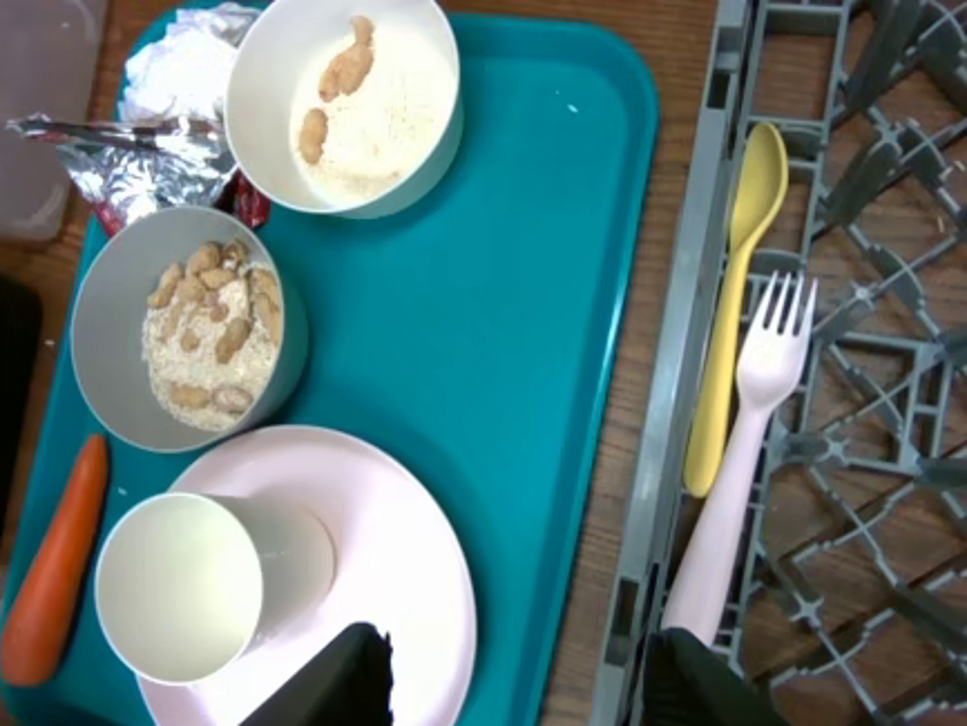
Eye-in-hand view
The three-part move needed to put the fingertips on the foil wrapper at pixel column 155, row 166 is 0.181 meters left, 0.027 meters up and 0.301 meters forward.
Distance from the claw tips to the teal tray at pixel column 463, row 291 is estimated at 0.283 meters.
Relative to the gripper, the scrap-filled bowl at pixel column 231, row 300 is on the left.
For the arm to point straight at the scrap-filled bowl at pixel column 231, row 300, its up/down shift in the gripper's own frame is 0.040 meters down.
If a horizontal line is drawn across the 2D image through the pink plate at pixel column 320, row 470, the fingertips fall below it.
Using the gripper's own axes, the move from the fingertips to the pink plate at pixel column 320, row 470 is 0.098 meters left, 0.112 meters down and 0.243 meters forward.
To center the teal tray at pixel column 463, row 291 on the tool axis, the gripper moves 0.027 meters left and 0.031 meters down.
